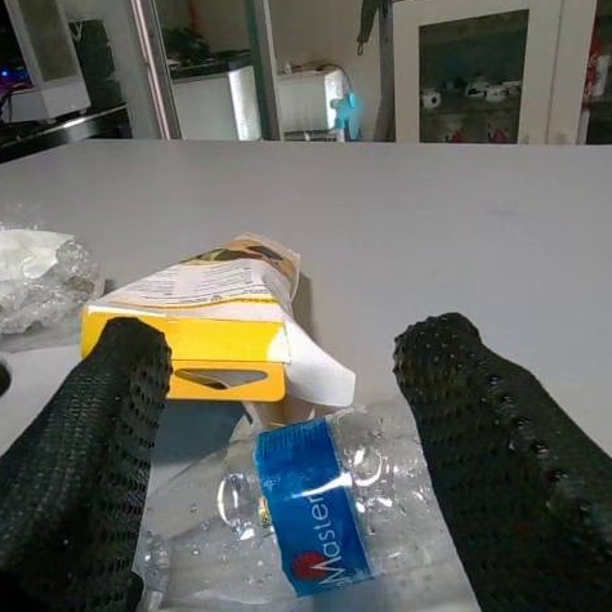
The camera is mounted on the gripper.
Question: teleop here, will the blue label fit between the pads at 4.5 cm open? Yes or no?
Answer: Yes.

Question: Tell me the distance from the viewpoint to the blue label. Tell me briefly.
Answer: Its depth is about 14.5 cm.

